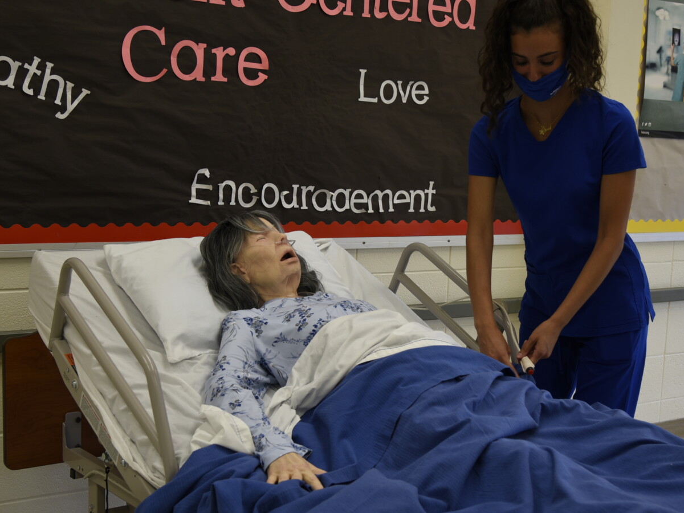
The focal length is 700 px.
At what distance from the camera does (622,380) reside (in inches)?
73.1

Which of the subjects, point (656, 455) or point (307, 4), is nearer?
point (656, 455)

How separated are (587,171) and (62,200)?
5.05 ft

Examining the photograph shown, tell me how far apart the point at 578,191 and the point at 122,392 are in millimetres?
1232

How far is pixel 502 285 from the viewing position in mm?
3034

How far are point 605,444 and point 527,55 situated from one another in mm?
941

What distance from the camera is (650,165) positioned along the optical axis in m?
3.23

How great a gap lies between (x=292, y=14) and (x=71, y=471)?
1.67m

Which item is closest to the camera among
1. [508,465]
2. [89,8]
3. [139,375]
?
[508,465]

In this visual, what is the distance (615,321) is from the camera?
6.10ft

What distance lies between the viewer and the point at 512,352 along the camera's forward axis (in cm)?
209

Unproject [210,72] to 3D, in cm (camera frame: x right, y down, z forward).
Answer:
(-44, -62, 231)

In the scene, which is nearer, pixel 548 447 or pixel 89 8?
pixel 548 447

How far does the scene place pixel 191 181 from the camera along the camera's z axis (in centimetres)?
233

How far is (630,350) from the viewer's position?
186 cm

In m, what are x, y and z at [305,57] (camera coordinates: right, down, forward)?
(-0.13, -0.71, 2.47)

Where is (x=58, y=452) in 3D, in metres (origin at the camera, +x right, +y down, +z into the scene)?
(-0.87, 0.60, 2.11)

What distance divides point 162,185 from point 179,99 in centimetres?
29

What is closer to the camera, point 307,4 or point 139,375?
point 139,375

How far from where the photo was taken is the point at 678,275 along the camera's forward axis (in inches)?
135

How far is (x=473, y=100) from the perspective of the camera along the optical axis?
2840 mm

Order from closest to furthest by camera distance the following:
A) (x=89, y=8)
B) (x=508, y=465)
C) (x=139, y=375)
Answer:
(x=508, y=465) → (x=139, y=375) → (x=89, y=8)

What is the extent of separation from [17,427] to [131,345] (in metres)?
0.91
